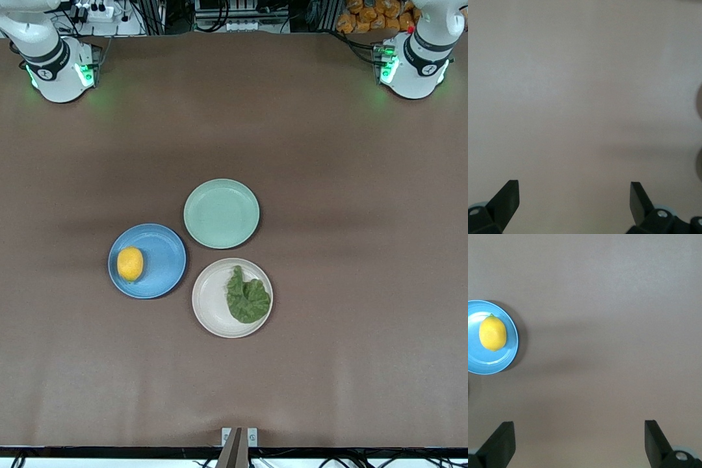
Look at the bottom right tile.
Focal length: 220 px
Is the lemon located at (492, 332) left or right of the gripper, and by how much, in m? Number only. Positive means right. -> -0.229
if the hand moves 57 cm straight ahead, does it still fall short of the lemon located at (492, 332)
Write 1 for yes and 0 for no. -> 0
